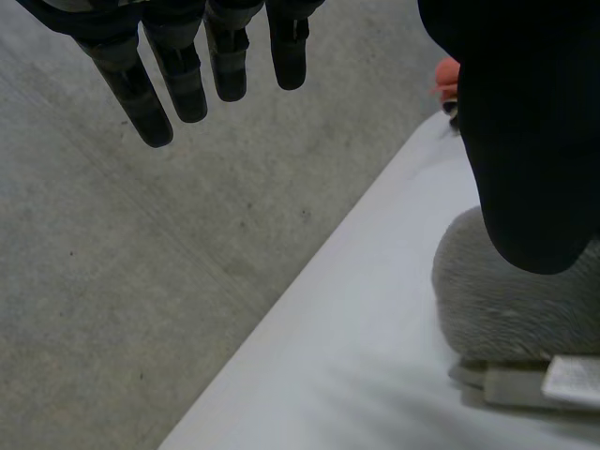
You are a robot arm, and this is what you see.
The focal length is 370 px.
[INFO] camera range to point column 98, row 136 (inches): 24
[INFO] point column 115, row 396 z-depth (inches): 23
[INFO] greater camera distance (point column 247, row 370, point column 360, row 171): point column 360, row 171
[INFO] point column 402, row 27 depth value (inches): 38
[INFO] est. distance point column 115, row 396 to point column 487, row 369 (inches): 22
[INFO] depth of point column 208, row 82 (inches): 28
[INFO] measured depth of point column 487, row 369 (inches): 10
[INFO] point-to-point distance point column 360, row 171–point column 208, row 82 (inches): 15
